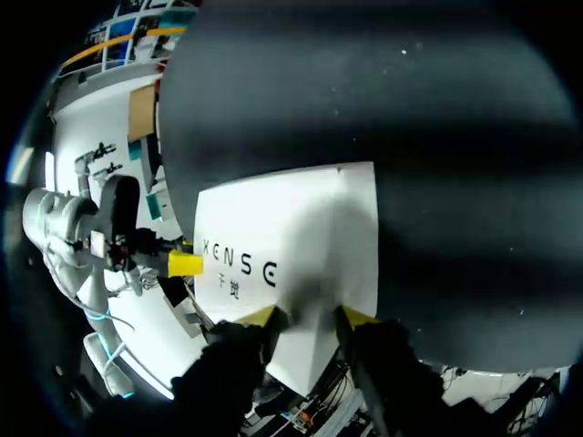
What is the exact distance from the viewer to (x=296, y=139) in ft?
0.50

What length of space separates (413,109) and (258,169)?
6.47 inches

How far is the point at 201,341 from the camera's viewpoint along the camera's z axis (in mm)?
2916

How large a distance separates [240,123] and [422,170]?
198 mm

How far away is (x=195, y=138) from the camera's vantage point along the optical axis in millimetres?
283

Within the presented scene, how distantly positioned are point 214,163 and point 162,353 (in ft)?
12.27

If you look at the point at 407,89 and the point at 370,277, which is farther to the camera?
the point at 370,277

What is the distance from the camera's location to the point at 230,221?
155 millimetres

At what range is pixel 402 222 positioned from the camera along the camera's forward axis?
0.402 ft

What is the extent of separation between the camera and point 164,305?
240.9 centimetres

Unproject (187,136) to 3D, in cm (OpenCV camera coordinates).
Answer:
(-24.6, -20.4, 30.6)

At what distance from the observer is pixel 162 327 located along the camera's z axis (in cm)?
229.6

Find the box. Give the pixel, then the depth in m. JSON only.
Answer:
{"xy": [306, 241], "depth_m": 0.096}

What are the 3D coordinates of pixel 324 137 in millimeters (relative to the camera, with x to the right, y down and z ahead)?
(16, -74, 135)

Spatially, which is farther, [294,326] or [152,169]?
[152,169]

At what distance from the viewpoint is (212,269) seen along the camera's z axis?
176 millimetres

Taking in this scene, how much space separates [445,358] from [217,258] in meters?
0.26

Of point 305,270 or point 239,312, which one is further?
point 239,312
